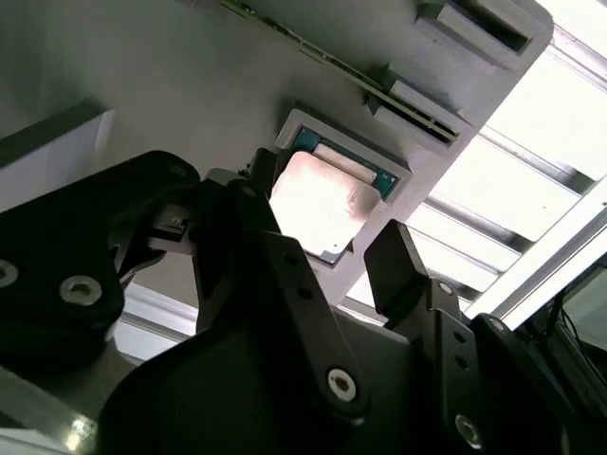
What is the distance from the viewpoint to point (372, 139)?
0.537 ft

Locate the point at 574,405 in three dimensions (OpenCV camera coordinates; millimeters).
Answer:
(581, 384, 794)

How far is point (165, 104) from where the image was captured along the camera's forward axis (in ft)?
0.524

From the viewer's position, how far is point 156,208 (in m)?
0.095

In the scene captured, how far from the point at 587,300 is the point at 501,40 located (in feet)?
4.218

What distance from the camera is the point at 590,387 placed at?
3.228 feet

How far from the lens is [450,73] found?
147 mm

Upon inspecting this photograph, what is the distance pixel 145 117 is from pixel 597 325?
1.454 m

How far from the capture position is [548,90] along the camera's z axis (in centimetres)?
15.5

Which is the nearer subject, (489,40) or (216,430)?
(216,430)

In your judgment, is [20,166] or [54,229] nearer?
[54,229]

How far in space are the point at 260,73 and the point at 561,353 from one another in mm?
1107

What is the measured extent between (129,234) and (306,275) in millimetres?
42

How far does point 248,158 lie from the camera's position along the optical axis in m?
0.171

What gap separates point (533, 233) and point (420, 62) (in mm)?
111

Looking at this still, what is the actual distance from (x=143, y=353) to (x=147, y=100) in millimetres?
175

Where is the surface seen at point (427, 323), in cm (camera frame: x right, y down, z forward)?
(3.2, 2.5, 9.6)

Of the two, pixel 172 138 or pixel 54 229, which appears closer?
pixel 54 229

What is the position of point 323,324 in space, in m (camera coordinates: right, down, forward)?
(0.004, 0.019, 0.073)

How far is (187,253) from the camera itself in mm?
105

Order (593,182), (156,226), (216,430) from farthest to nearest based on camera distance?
1. (593,182)
2. (156,226)
3. (216,430)

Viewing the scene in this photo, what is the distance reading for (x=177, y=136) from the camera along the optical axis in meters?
0.167

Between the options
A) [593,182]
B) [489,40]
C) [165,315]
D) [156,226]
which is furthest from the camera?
[165,315]
